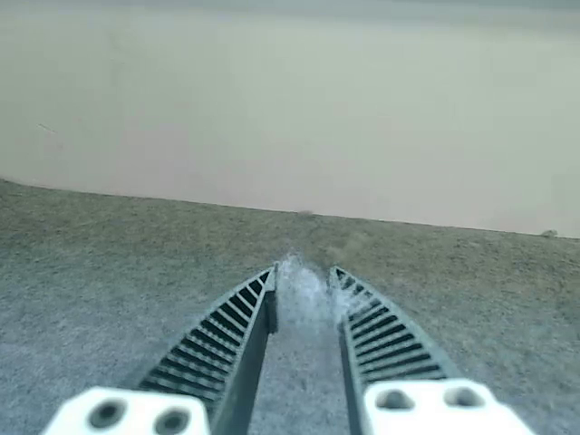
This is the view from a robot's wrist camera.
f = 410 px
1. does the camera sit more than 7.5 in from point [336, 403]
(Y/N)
Y
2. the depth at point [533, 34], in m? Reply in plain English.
From where the picture was taken, point [533, 34] is about 0.368 m away.
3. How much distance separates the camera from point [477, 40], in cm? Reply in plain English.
From where the picture was taken, point [477, 40] is about 37.5 cm away.
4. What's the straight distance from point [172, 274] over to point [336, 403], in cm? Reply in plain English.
Point [172, 274] and point [336, 403] sit about 19.9 cm from each other.
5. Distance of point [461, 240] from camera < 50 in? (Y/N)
Y
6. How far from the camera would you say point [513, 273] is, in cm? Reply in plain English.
Seen from the camera, point [513, 273] lies at a depth of 40.7 cm.
